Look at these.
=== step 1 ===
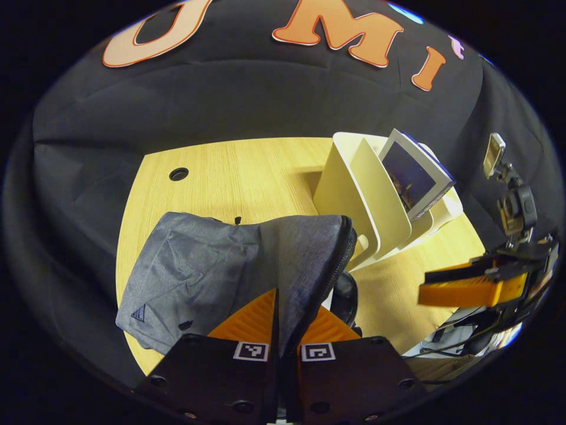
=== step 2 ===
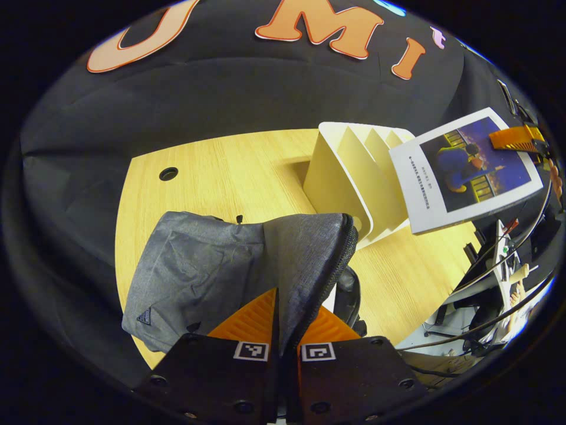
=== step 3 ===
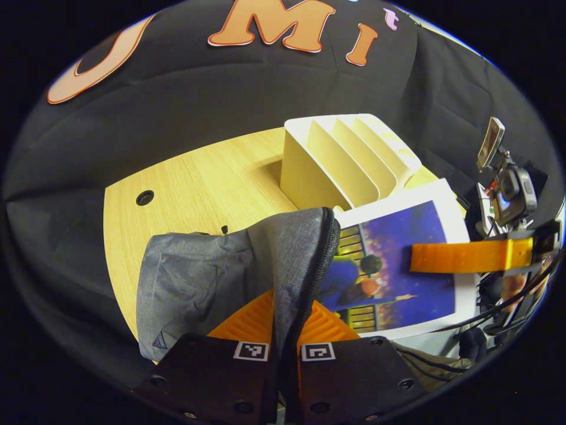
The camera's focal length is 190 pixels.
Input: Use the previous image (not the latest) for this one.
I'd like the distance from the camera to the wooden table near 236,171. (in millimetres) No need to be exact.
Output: ~511 millimeters.
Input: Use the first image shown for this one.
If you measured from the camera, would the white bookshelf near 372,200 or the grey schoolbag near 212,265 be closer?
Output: The grey schoolbag.
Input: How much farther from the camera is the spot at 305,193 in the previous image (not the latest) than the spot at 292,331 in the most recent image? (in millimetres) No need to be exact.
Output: 412 millimeters.
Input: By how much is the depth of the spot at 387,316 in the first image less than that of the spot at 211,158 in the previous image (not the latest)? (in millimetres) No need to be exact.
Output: 212 millimeters.
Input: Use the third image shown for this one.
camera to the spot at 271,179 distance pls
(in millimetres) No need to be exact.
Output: ~530 millimeters.
